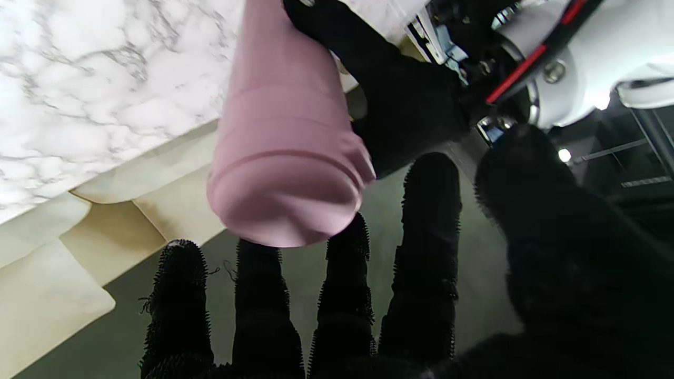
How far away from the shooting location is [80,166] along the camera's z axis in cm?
36.2

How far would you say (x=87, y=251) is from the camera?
0.492m

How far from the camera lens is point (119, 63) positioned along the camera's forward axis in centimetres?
26.0

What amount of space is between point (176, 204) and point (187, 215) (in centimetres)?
3.0

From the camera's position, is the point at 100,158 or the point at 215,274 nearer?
the point at 100,158

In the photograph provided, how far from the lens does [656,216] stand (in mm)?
2630

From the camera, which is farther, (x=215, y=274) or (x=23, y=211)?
(x=215, y=274)

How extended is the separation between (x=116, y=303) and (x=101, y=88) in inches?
15.27

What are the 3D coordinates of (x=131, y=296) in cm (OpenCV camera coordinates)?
(-34.8, 18.0, 50.1)

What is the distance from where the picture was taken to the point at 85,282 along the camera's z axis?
47.4 cm

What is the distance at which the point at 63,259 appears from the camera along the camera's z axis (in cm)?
46.9

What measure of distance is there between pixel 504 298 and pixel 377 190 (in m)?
0.587

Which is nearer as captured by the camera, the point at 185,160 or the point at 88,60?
the point at 88,60

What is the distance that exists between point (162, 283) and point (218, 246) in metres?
0.544

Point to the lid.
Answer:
(284,200)

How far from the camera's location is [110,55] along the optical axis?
0.246 m

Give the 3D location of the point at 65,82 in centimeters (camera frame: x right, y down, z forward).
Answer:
(-22.3, -9.3, 23.9)

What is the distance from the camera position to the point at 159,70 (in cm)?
30.3
